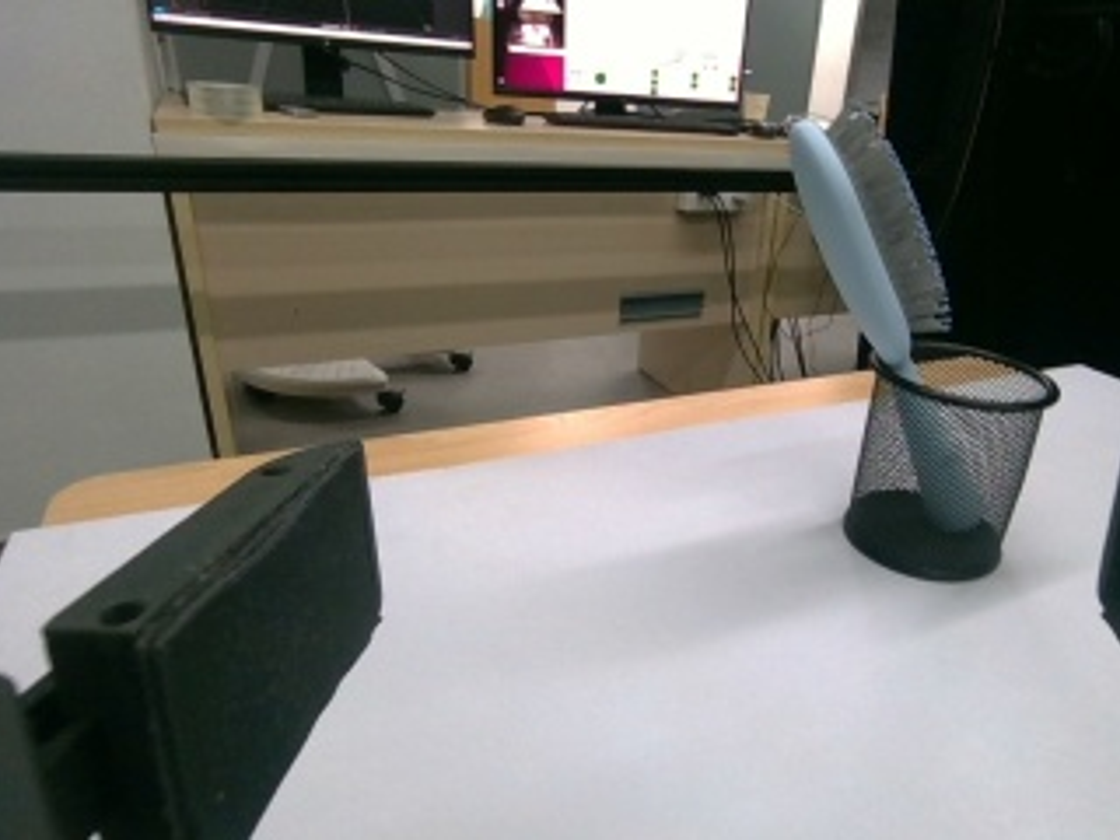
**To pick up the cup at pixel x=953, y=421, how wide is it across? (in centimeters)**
Around 7.6cm, I'd say.

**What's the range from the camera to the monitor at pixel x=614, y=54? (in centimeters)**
About 173.8cm from the camera.

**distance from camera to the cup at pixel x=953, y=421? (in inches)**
Around 13.5in.

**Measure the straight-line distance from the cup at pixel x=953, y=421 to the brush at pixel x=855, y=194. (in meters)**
It's about 0.112m.

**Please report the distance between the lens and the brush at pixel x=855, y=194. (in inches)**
Somewhere near 12.2in.

